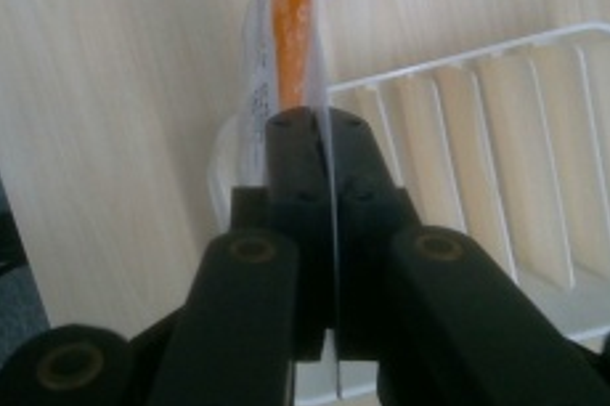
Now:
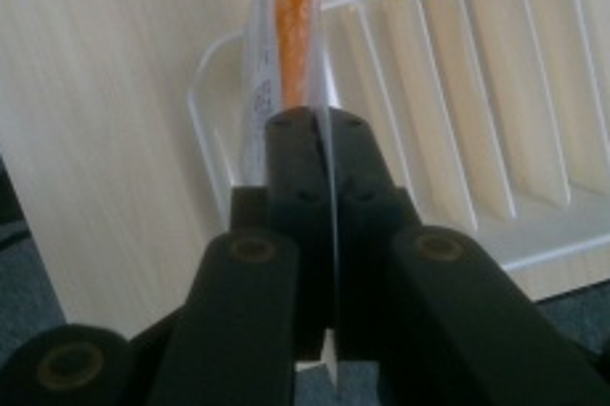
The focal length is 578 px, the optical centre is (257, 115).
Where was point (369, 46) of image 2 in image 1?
[381, 119]
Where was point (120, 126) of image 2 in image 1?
[131, 185]
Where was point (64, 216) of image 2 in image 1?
[70, 271]
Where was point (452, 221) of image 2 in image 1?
hidden
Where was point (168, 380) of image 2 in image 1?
on the gripper
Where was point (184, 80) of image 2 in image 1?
[197, 143]
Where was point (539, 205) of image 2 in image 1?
[542, 284]
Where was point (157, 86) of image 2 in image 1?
[170, 147]
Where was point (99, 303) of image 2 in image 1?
hidden
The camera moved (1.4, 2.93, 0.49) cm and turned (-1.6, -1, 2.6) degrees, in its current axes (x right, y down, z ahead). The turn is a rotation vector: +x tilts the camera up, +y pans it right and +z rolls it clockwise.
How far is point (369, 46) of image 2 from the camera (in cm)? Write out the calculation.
In image 1: (381, 119)
Lens distortion: small
Corrected for the turn = (381, 119) rotated by (1.6, 1, -2.6) degrees = (391, 97)
Disparity in y = 97 - 46 = 51 px
Pixels from centre = 97 - 115 = -18 px
Depth = (focal length · move down - pixels from centre · move ahead) / disparity = (578 · 2.93 - (-18) · 0.49) / 51 = (1693.54 - (-8.82)) / 51 = 1702.36 / 51 = 33.4 cm
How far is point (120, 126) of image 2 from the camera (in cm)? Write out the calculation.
In image 1: (131, 185)
Lens distortion: small
Corrected for the turn = (131, 185) rotated by (1.6, 1, -2.6) degrees = (145, 174)
Disparity in y = 174 - 126 = 48 px
Pixels from centre = 174 - 115 = 59 px
Depth = (focal length · move down - pixels from centre · move ahead) / disparity = (578 · 2.93 - 59 · 0.49) / 48 = (1693.54 - 28.91) / 48 = 1664.63 / 48 = 34.7 cm
